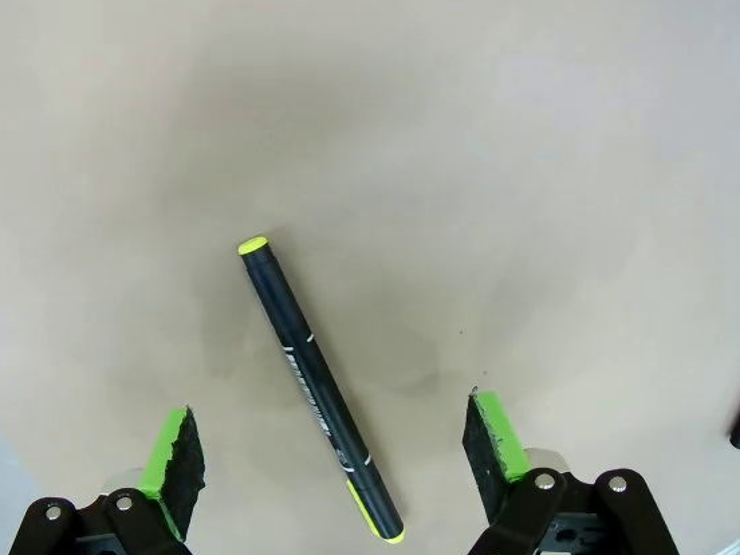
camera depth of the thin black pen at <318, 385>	15 centimetres
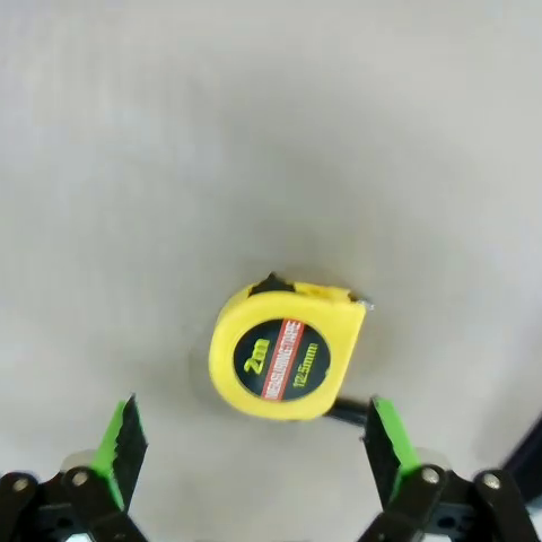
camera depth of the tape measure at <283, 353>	16 centimetres
